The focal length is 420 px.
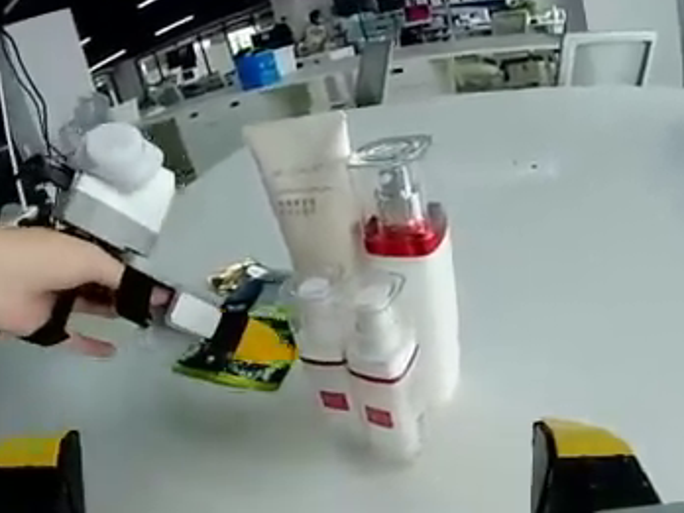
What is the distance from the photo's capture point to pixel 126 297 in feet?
0.767

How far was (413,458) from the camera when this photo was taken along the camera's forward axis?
0.219 meters

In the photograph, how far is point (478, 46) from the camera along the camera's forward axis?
2.243 metres

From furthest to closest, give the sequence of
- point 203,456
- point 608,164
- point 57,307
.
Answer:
point 608,164 > point 203,456 > point 57,307

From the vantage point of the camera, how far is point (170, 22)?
15.665 feet

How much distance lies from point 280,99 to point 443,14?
3037 millimetres

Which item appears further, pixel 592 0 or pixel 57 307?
pixel 592 0

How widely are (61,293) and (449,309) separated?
23.1 cm

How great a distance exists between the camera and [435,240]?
193 millimetres

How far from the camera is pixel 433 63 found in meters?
2.154

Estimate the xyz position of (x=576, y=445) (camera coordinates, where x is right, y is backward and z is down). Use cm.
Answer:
(6.0, -8.5, 4.7)

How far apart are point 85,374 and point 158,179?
253mm

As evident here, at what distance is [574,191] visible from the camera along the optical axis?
44.2 cm

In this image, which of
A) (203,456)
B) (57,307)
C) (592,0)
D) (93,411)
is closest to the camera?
(57,307)

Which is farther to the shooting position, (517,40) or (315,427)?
(517,40)

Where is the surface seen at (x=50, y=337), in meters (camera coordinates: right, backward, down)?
(-0.185, -0.214, 0.053)

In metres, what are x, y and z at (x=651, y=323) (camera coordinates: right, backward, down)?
(0.236, -0.246, 0.051)

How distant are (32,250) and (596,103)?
987mm

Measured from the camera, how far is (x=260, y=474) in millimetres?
233

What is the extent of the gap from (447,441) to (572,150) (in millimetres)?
513

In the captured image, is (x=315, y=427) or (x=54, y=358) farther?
(x=54, y=358)

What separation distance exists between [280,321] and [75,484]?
293 millimetres

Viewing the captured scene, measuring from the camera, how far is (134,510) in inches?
8.44
